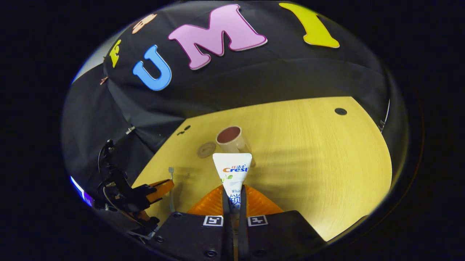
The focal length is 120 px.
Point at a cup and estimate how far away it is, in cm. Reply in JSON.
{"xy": [239, 146], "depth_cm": 26.4}
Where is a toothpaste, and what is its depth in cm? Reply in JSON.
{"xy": [231, 162], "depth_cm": 14.0}
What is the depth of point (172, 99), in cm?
65.5
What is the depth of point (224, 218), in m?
0.071
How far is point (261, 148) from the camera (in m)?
0.350
